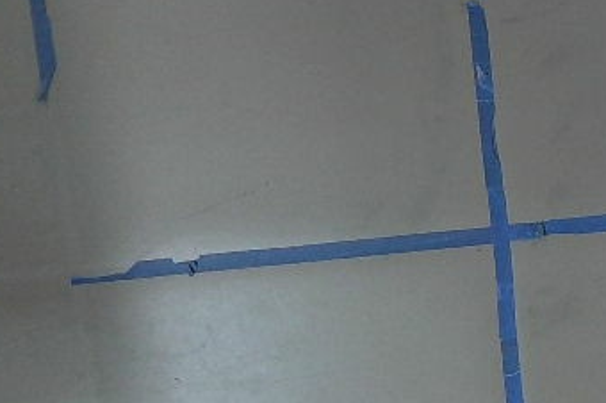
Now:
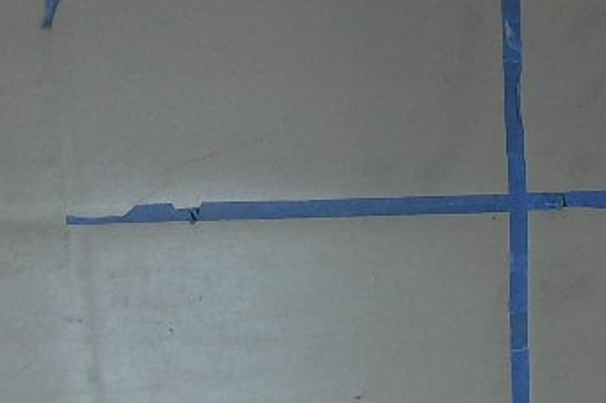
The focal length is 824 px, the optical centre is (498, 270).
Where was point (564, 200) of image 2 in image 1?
[544, 229]
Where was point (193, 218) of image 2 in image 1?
[192, 270]
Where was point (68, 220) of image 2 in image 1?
[73, 280]
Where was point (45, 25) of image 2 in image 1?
[41, 98]
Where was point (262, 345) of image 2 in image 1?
[266, 386]
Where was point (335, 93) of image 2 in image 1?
[320, 143]
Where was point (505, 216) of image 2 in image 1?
[489, 248]
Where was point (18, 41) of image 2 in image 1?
[17, 115]
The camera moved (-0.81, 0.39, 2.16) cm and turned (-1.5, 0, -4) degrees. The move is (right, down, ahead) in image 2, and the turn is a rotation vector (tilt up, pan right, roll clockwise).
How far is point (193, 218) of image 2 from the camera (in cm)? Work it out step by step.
Same point in image 1: (192, 270)
Lens distortion: small
Without the rotation = (192, 270) rotated by (1.5, 0, 4) degrees = (193, 227)
Parallax in y = 227 - 218 = 9 px, too small to triangulate
Estimated depth ≈ 45.8 cm
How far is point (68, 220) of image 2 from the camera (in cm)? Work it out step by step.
Same point in image 1: (73, 280)
Lens distortion: small
Without the rotation = (73, 280) rotated by (1.5, 0, 4) degrees = (74, 229)
Parallax in y = 229 - 220 = 9 px, too small to triangulate
Estimated depth ≈ 45.6 cm
